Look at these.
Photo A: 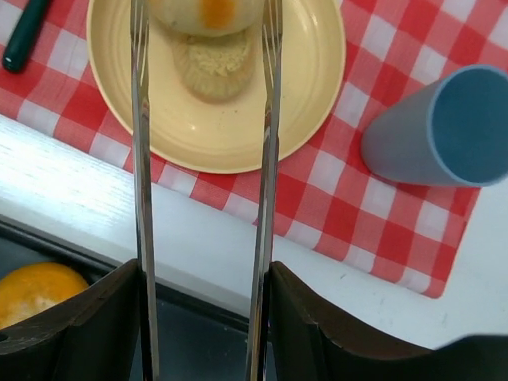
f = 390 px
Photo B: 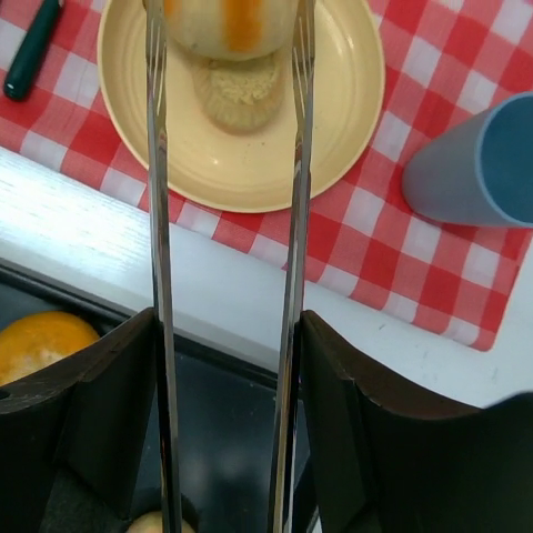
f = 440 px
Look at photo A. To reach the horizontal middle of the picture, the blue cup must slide left.
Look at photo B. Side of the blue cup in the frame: right.
